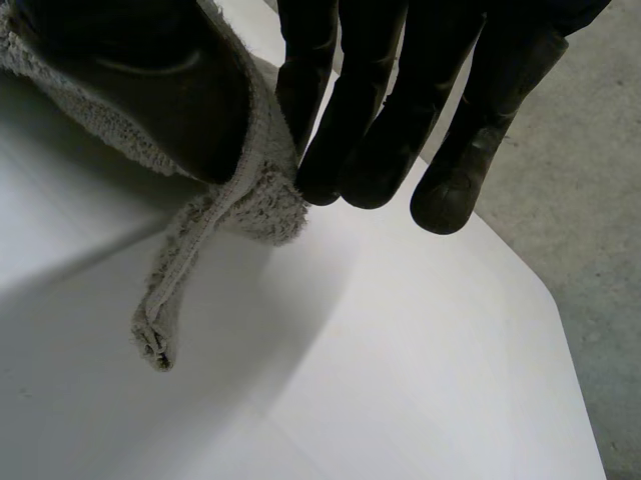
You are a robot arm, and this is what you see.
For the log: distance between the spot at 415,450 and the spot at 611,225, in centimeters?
55 cm.
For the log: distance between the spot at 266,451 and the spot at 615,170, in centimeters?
61 cm.
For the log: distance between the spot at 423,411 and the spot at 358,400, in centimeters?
5 cm.
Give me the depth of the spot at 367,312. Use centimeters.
24 cm.
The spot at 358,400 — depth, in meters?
0.19 m.
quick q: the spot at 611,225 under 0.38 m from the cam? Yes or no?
No.
